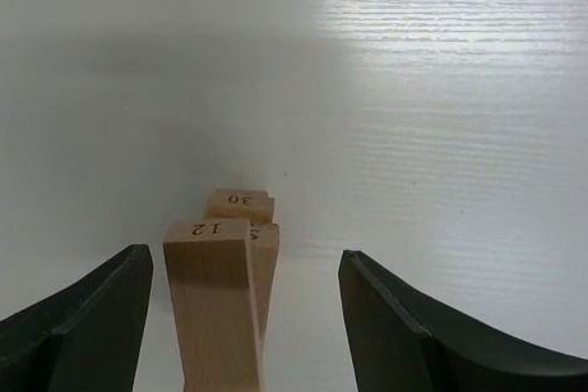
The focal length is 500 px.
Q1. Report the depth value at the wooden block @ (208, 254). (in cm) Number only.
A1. 14.8

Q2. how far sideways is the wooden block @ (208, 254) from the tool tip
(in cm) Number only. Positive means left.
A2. +0.9

